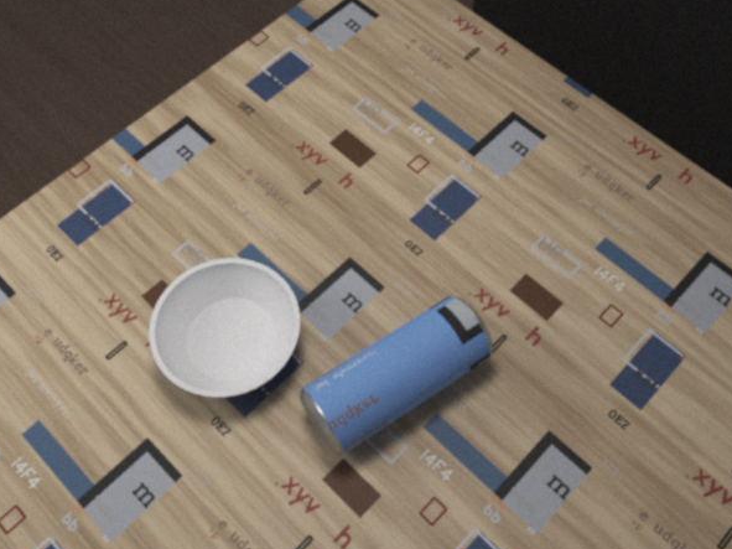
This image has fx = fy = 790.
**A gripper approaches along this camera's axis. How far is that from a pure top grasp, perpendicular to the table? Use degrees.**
27 degrees

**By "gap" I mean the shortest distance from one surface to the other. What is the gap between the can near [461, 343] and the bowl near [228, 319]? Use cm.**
2.0 centimetres

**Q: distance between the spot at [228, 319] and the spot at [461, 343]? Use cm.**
17.9 centimetres

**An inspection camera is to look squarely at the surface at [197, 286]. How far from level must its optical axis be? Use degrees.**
32 degrees

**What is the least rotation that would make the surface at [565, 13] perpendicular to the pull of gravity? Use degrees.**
90 degrees

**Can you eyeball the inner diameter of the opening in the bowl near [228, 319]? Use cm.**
10.0 centimetres

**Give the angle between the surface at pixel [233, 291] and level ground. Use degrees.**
47 degrees

